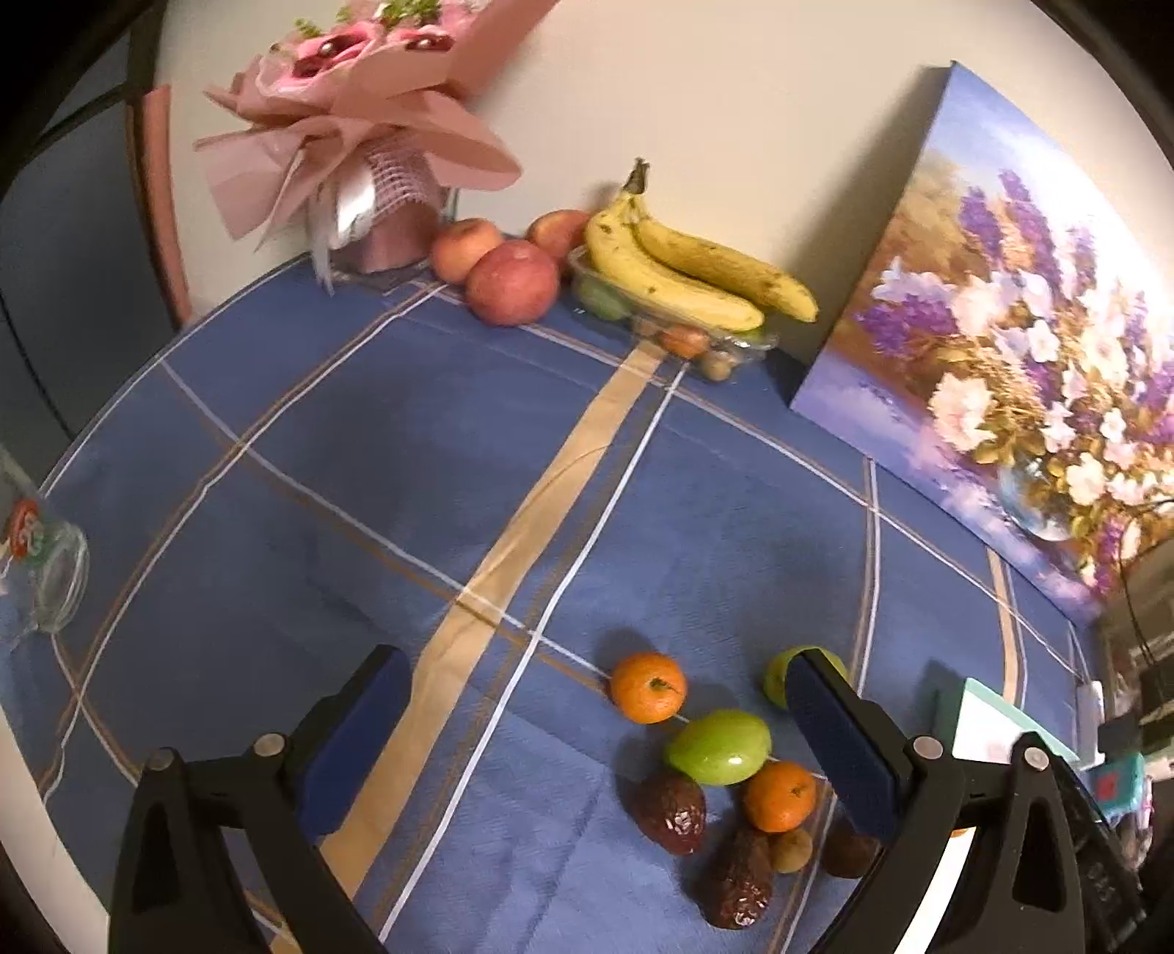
How far off is the small brown fruit @ (791, 850) from whoever took this picture? Answer: The small brown fruit @ (791, 850) sits about 16.2 centimetres away.
Check whether the width of the tangerine @ (648, 688) is under 1.7 centimetres. (yes/no) Answer: no
As seen in the photo, which lies farther from the camera: the tangerine @ (648, 688) or the blue checked tabletop @ (441, 456)? Answer: It would be the blue checked tabletop.
distance from camera to the green fruit @ (720, 747)? Answer: 17.7 centimetres, roughly.
Straight-line distance, the small brown fruit @ (791, 850) to the green fruit @ (720, 747)? Answer: Close to 7.6 centimetres.
The tangerine @ (648, 688) is how far from the blue checked tabletop @ (441, 456)? Answer: About 17.8 centimetres.
